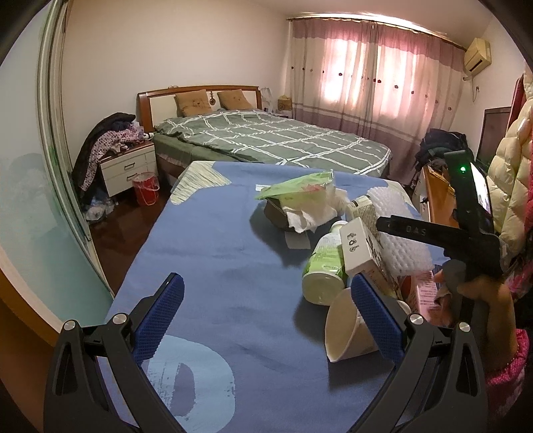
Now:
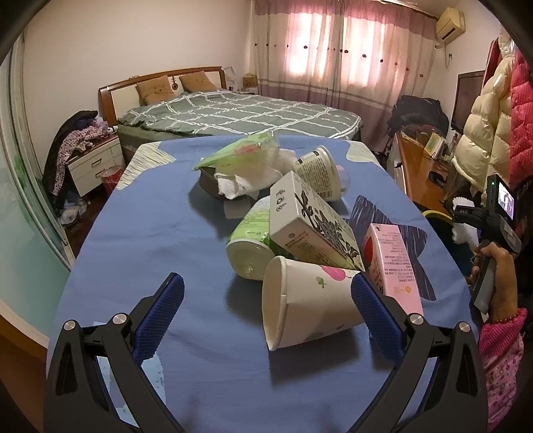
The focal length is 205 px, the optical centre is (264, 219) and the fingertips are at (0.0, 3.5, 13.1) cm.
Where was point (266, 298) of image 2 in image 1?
[331, 321]
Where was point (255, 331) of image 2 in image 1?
[317, 347]
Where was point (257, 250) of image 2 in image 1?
[331, 282]
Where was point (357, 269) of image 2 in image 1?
[399, 299]
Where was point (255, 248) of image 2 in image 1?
[330, 280]
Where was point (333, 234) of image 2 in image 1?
[386, 272]
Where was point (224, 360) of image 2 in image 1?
[291, 371]
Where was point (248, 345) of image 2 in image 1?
[311, 358]
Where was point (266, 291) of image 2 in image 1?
[333, 315]
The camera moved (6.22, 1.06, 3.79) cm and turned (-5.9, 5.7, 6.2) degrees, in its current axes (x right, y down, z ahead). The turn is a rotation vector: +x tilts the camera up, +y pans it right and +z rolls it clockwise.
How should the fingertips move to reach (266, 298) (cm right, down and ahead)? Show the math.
In image 1: (331, 321)
Lens distortion: too large to triangulate
Depth by eye ≈ 17.0 cm
Right of the camera ≈ 0.2 cm
Down from the camera ≈ 6.9 cm
From the fingertips = (right, down, depth) - fingertips = (0.2, 6.9, 17.0) - (0.0, 3.5, 13.1) = (0.2, 3.4, 3.9) cm
Between the fingers? no
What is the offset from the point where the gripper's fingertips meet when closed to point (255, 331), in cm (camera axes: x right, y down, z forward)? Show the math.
In image 1: (317, 347)
Lens distortion: too large to triangulate
Depth by eye ≈ 17.2 cm
Right of the camera ≈ -0.8 cm
Down from the camera ≈ 10.5 cm
From the fingertips = (right, down, depth) - fingertips = (-0.8, 10.5, 17.2) - (0.0, 3.5, 13.1) = (-0.8, 7.0, 4.1) cm
Between the fingers? no
